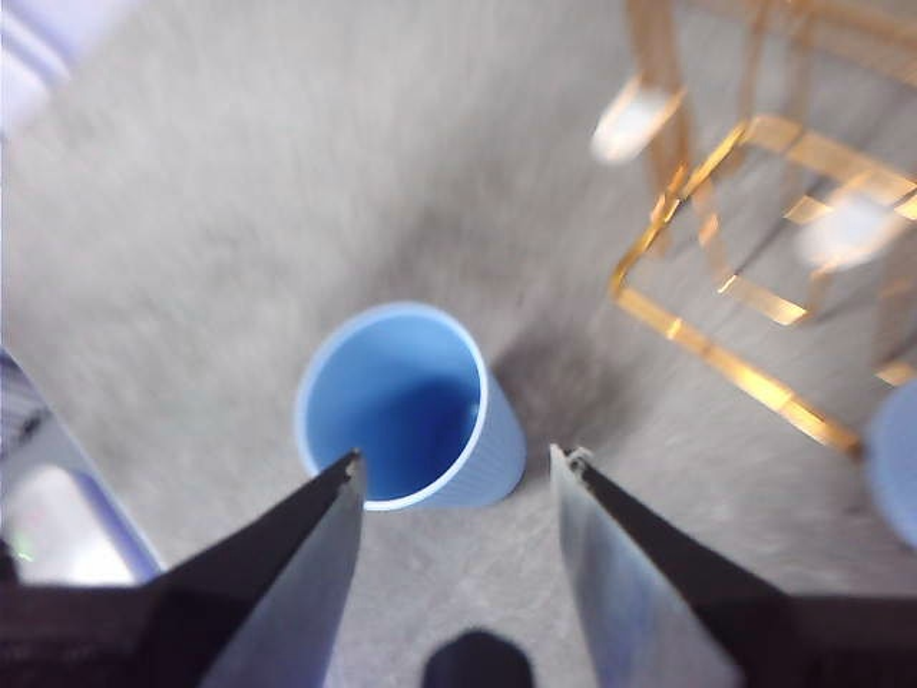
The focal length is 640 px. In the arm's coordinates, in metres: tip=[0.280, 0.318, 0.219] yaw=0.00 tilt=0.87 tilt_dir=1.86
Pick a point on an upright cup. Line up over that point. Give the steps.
Upright cup: at (404, 406)
Spot straight below the gripper: (600, 574)
Error right in the picture ≈ -0.085 m
Error up in the picture ≈ 0.077 m
Picture right, in the arm's axes = (cos(yaw), sin(yaw)) = (cos(0.00), sin(0.00)) = (1.000, 0.000)
Picture up, in the arm's axes = (-sin(yaw), cos(yaw)) = (0.000, 1.000)
Move = error right · picture right + error up · picture up = -0.085 · (1.000, 0.000) + 0.077 · (0.000, 1.000) = (-0.085, 0.077) m
Target = tip + move = (0.280, 0.318) + (-0.085, 0.077) = (0.195, 0.395) m
Length of the move = √((-0.085)² + 0.077²) = 0.115 m
Lined up already (within 0.02 m)? 0.115 ≥ 0.02, so no
